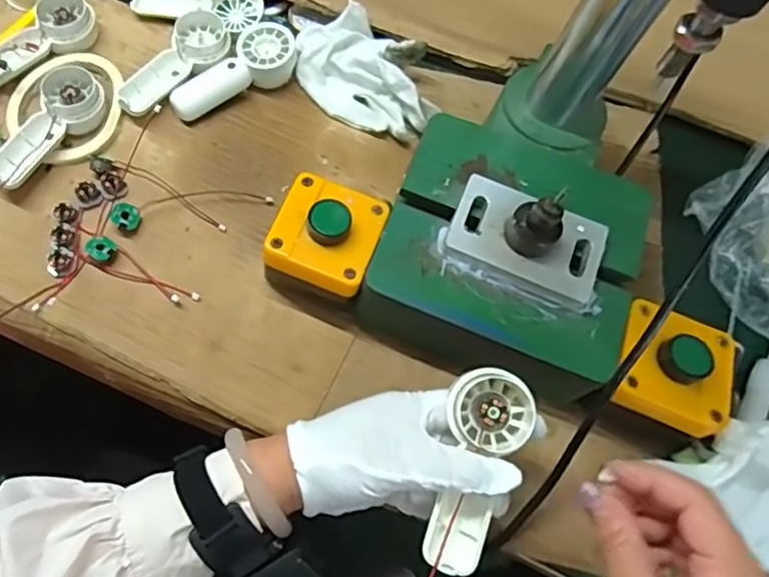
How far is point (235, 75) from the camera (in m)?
0.490
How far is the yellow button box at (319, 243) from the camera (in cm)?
42.9
